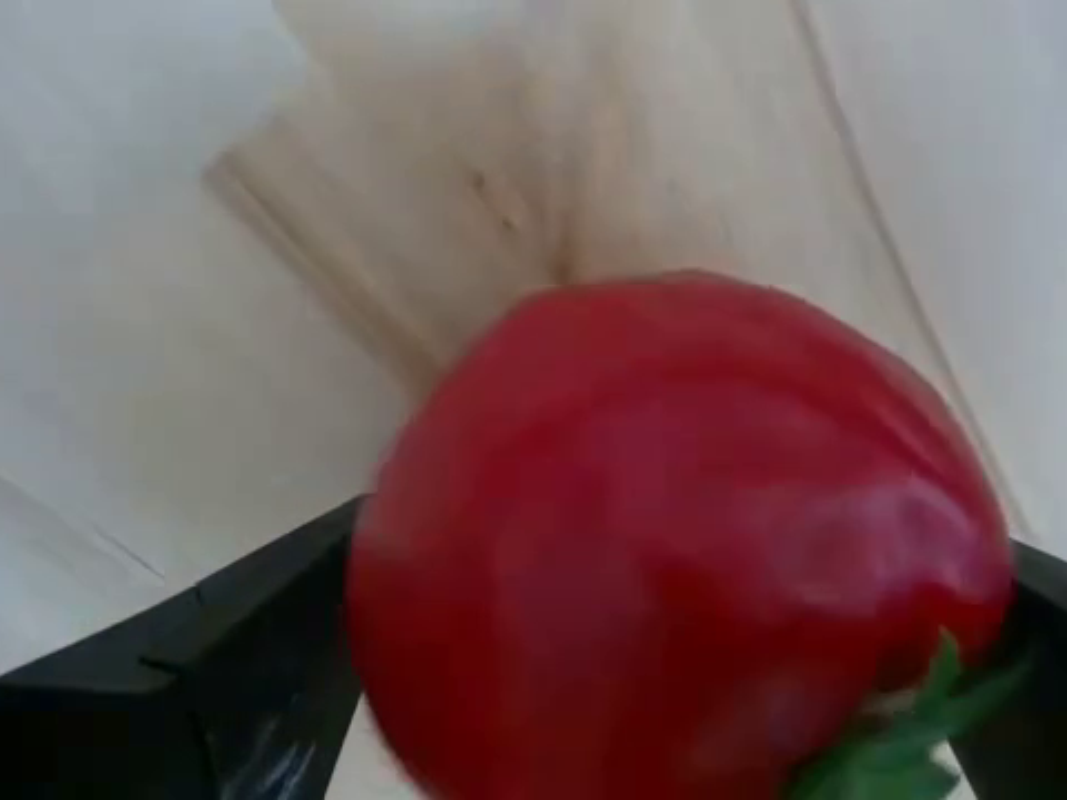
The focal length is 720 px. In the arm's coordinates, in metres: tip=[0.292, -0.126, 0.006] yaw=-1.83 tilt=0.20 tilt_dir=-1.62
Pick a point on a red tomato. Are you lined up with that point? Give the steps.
Red tomato: pixel (672, 541)
Spot straight below the gripper: (632, 528)
Gap right in the image ≈ -0.008 m (measured parallel to the ground, though from here the point appears right of the landing spot)
Gap up in the image ≈ 0.020 m
Image right, in the arm's axes = (cos(yaw), sin(yaw)) = (cos(-1.83), sin(-1.83)) = (-0.256, -0.967)
Image up, in the arm's axes = (-sin(yaw), cos(yaw)) = (0.967, -0.256)
Move = gap right · image right + gap up · image up = -0.008 · (-0.256, -0.967) + 0.020 · (0.967, -0.256) = (0.021, 0.003) m
Target = tip + move = (0.292, -0.126) + (0.021, 0.003) = (0.313, -0.123) m
Distance to move = √(0.021² + 0.003²) = 0.021 m
Lined up (within 0.02 m)? 0.021 ≥ 0.02, so no
